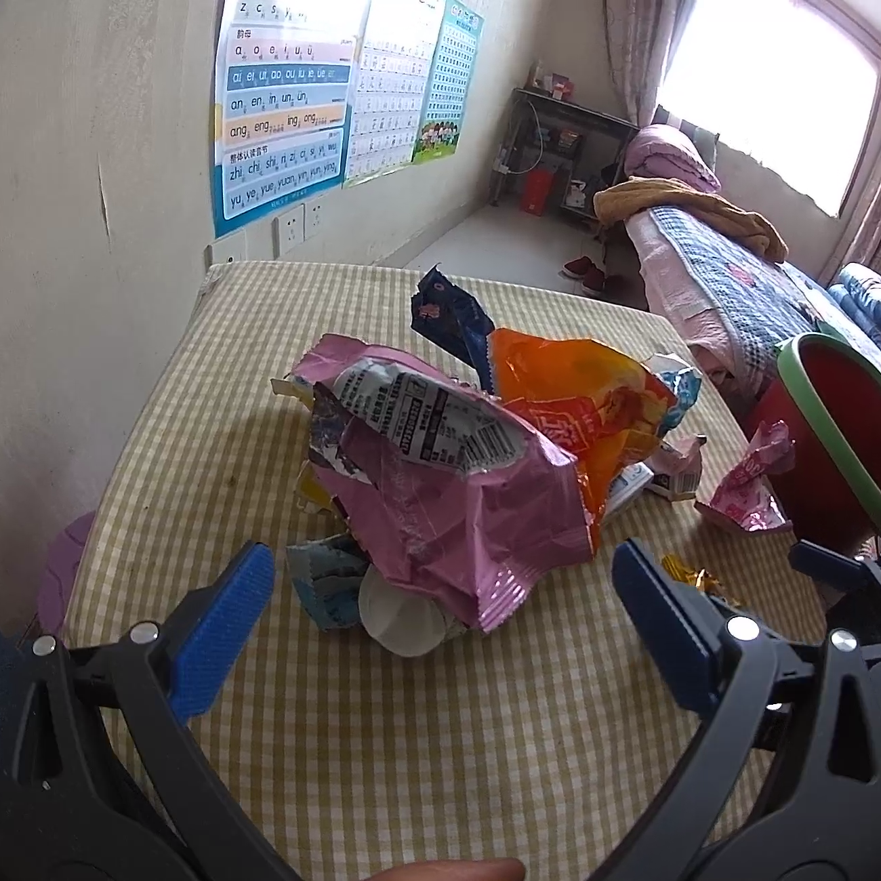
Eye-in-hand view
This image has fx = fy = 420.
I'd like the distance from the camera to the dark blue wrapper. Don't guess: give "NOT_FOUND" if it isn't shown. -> In camera coordinates, the dark blue wrapper has a depth of 29.0cm.
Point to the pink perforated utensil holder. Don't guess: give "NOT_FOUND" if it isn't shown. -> NOT_FOUND
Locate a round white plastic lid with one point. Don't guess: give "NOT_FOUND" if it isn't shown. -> (x=397, y=621)
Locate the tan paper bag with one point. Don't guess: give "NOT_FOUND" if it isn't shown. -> NOT_FOUND
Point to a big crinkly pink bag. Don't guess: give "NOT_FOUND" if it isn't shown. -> (x=448, y=502)
